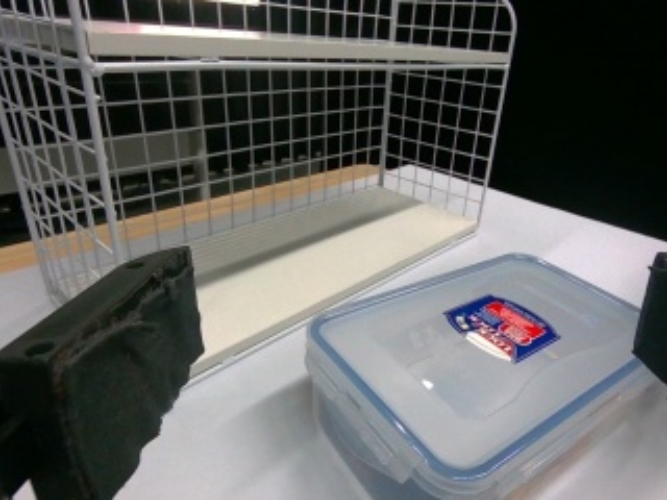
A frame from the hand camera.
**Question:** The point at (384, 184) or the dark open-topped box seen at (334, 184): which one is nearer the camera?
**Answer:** This photo doesn't show any dark open-topped box.

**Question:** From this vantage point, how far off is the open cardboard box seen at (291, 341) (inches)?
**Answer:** I can't see the open cardboard box here.

